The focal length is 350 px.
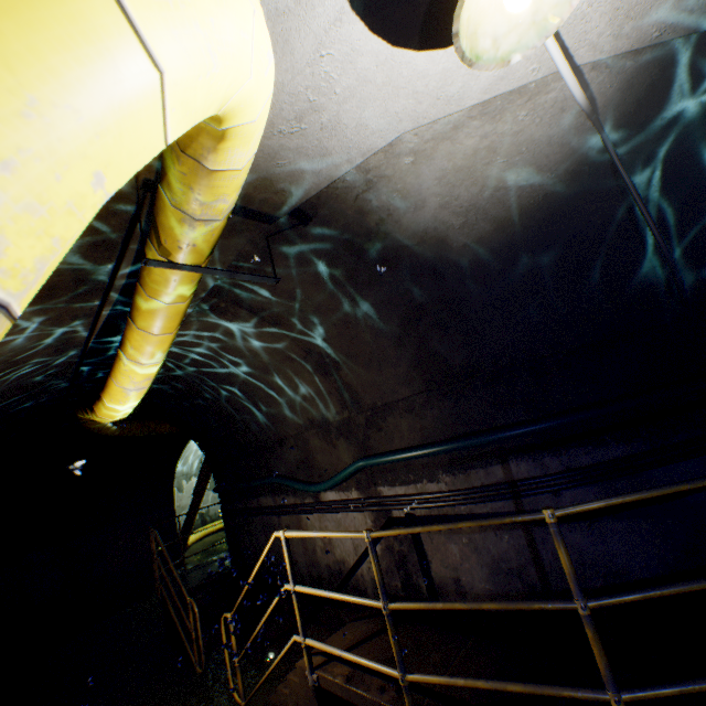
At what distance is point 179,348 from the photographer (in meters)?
5.09

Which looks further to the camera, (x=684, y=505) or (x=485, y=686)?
(x=684, y=505)

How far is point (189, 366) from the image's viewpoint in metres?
5.64

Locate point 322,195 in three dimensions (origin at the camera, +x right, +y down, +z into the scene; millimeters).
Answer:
(-241, -1250, 2807)

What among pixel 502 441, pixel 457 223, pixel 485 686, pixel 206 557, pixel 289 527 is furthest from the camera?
pixel 206 557

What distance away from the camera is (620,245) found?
128 inches

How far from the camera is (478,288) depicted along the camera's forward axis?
336cm

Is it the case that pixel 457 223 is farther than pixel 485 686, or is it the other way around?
pixel 457 223

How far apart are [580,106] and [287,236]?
223 centimetres

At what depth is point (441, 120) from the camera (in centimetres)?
240

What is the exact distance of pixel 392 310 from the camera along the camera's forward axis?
3.68 meters

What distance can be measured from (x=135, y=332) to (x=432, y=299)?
2.77 metres

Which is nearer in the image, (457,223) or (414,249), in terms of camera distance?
(457,223)

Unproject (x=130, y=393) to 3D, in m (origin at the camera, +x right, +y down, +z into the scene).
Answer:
(-2.34, 0.42, 3.72)

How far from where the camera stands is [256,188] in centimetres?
244

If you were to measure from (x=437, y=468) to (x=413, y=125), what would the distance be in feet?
10.6

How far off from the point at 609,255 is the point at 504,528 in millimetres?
2798

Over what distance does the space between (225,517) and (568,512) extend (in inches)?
298

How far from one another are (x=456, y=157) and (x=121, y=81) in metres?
2.57

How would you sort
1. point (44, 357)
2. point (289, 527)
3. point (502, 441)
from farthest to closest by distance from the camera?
point (289, 527)
point (44, 357)
point (502, 441)

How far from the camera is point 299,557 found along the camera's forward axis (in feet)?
19.2

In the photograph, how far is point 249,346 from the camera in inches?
191

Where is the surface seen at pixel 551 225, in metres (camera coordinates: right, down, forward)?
(1.73, -1.12, 3.09)
